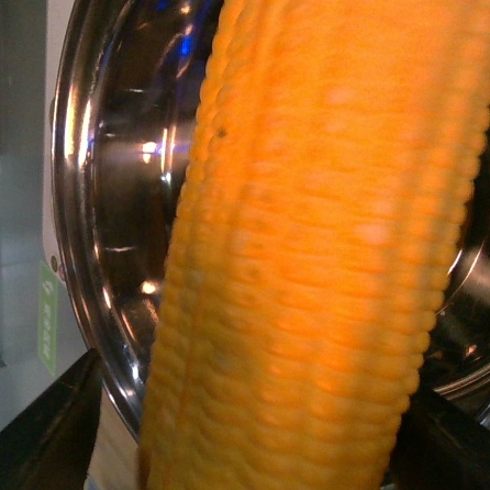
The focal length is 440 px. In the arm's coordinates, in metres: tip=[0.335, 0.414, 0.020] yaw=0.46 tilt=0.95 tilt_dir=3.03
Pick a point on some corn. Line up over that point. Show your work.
Corn: pixel (318, 264)
Going straight down, the gripper lands at: (230, 366)
Error right in the image ~ 0.030 m
Error up in the image ~ 0.025 m
Image right, in the arm's axes = (cos(yaw), sin(yaw)) = (cos(0.46), sin(0.46)) = (0.896, 0.444)
Image up, in the arm's axes = (-sin(yaw), cos(yaw)) = (-0.444, 0.896)
Move = error right * image right + error up * image up = 0.030 * (0.896, 0.444) + 0.025 * (-0.444, 0.896) = (0.016, 0.036) m
New position = tip + move = (0.335, 0.414) + (0.016, 0.036) = (0.351, 0.450) m
Length of the move = sqrt(0.016**2 + 0.036**2) = 0.039 m
Lined up to begin with (within 0.02 m)? 0.039 >= 0.02, so no
